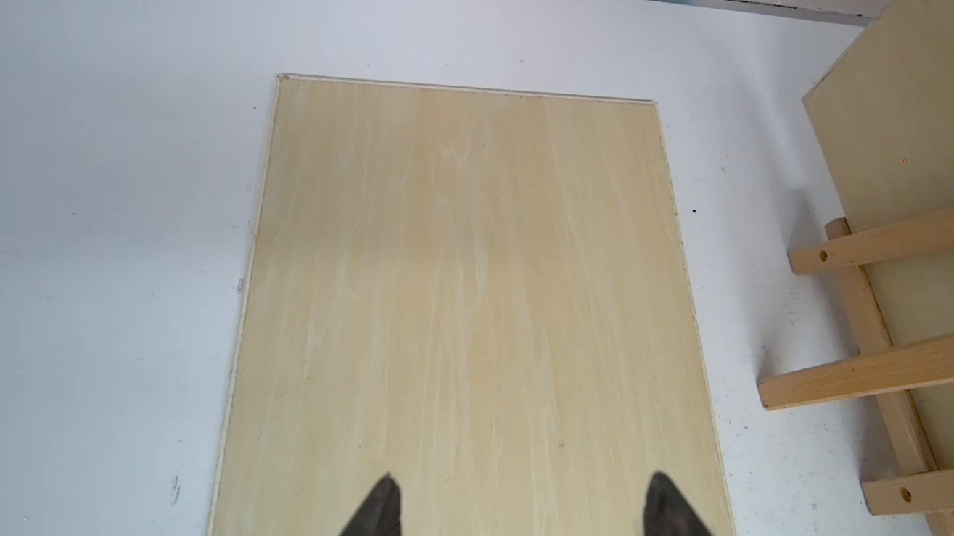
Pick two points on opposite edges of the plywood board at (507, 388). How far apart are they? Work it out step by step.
Real size ≈ 29.3 cm
Edges: (237, 370), (710, 403)
Apparent size = √((710 − 237)² + (403 − 370)²) = 474 px
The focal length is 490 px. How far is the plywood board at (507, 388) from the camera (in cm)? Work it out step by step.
Distance from the camera = focal length × real size / apparent size = 490 × 29.3 / 474 = 30.3 cm
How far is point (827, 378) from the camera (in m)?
0.288
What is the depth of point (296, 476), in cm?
26.7
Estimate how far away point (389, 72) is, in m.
0.382
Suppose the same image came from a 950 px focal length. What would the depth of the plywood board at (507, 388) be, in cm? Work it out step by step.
Distance from the camera = focal length × real size / apparent size = 950 × 29.3 / 474 = 58.7 cm
